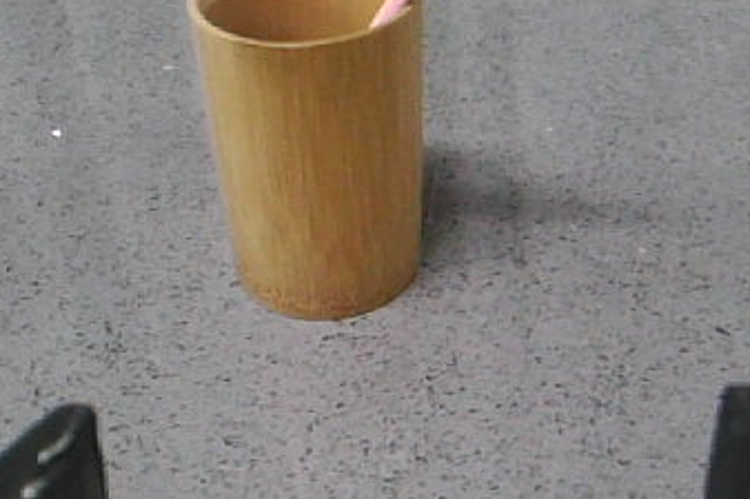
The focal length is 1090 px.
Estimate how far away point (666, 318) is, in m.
0.43
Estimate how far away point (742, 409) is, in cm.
10.7
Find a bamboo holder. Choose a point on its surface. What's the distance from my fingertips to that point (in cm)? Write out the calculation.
Where the fingertips would meet: at (431, 477), depth ≈ 11.7 cm
Bamboo holder: at (309, 92), depth ≈ 36.1 cm
Forward = object depth - fingertip depth = 36.1 - 11.7 = 24.4 cm
Right of the fingertips ≈ -3.4 cm
Down from the fingertips ≈ -6.0 cm
Total distance = √(forward² + right² + down²) = √(24.4² + (-3.4)² + (-6.0)²) = 25.4 cm
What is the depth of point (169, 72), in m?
0.58
